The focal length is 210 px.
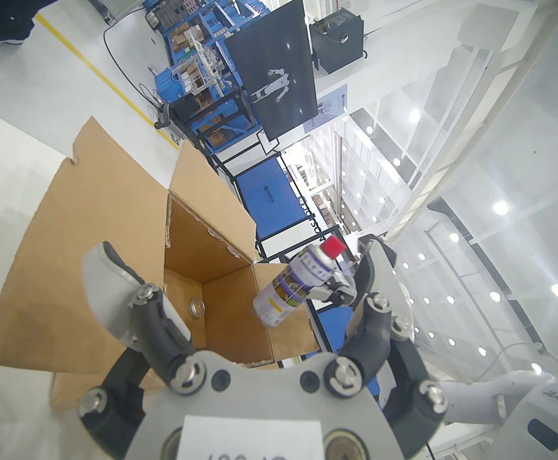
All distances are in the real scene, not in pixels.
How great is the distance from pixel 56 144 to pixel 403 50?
14.412 ft

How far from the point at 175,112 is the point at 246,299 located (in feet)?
8.577

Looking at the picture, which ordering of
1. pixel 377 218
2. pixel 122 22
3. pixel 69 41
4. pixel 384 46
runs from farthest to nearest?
pixel 377 218 → pixel 384 46 → pixel 122 22 → pixel 69 41

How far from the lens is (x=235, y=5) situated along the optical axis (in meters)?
3.372

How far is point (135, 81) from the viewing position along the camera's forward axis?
2.130m

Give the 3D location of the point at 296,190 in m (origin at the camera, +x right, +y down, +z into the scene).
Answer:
(0.506, -0.733, 3.558)

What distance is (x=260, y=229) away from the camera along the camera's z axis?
355.1 centimetres

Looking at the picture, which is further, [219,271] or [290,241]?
[290,241]

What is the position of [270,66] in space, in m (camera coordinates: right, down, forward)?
(0.043, -1.779, 2.152)

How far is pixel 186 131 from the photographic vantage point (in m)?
2.525

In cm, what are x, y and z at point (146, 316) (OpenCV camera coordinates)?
(-3.8, 2.6, 6.5)

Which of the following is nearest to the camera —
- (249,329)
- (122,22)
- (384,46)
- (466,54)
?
(249,329)

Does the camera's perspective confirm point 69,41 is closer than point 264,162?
Yes

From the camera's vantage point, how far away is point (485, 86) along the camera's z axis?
3.408m

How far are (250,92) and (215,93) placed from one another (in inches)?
24.65

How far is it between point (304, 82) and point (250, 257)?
2740 millimetres

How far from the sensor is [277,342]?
1.447 ft

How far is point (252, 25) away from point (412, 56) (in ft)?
9.321

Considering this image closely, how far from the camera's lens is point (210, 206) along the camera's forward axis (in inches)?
16.17

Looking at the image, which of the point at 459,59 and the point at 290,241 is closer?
the point at 290,241

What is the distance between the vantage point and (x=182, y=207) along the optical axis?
336 mm

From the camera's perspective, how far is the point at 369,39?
9.951 feet

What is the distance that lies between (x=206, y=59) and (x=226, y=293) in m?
3.176
